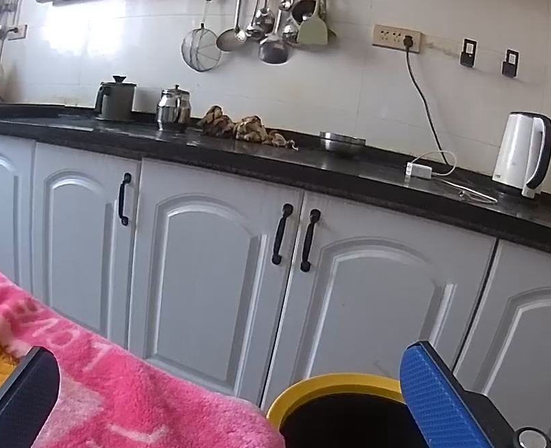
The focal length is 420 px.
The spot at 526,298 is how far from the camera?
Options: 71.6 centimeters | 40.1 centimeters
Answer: 71.6 centimeters
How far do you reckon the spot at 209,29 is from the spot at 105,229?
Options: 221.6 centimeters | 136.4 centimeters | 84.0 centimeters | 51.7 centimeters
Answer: 84.0 centimeters
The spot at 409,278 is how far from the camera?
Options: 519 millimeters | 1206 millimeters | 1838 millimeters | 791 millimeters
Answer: 791 millimeters
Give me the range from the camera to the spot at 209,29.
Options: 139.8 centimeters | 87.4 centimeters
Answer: 139.8 centimeters
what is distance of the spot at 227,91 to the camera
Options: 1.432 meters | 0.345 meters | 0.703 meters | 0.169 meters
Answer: 1.432 meters
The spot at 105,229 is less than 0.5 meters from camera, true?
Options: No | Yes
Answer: No
